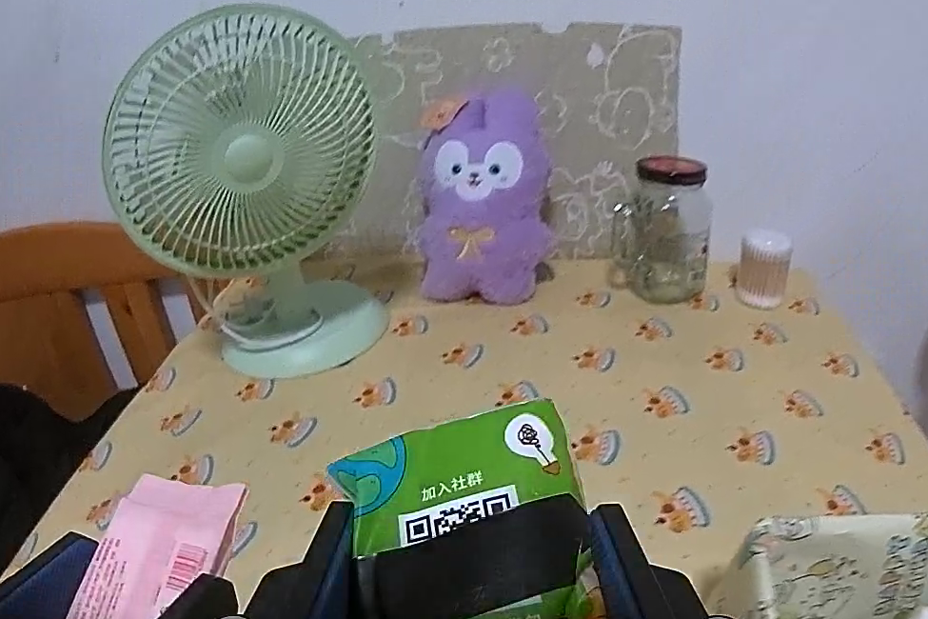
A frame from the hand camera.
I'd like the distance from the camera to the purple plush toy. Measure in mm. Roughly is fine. 568
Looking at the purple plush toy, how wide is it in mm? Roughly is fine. 120
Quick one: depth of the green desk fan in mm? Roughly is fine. 363
